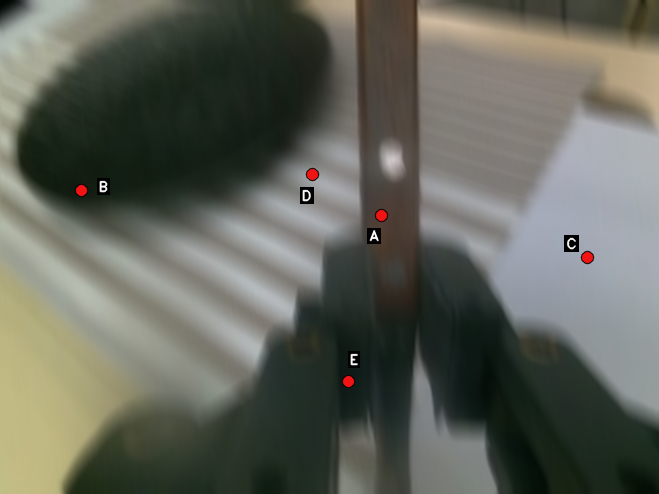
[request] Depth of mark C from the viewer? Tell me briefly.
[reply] 18.0 cm, roughly.
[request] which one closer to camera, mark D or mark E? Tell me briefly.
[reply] Mark E, it seems.
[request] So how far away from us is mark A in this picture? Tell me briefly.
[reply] About 8.8 cm from the camera.
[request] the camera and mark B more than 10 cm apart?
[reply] yes
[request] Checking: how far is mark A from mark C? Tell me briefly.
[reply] Roughly 13.5 cm in a straight line.
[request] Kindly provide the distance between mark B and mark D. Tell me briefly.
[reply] Looks like 12.6 cm.
